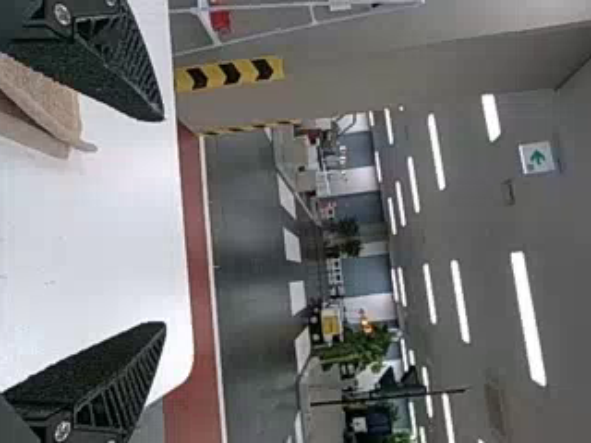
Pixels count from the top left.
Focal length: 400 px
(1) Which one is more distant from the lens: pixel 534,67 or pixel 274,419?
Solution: Pixel 274,419
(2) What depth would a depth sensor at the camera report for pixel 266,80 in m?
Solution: 2.34 meters
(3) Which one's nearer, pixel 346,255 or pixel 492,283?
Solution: Pixel 492,283
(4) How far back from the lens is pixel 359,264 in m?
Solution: 10.44 meters
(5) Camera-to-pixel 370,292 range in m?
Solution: 10.37 meters
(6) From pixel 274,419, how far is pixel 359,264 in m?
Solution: 6.26 meters
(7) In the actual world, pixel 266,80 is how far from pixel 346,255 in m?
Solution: 8.48 meters
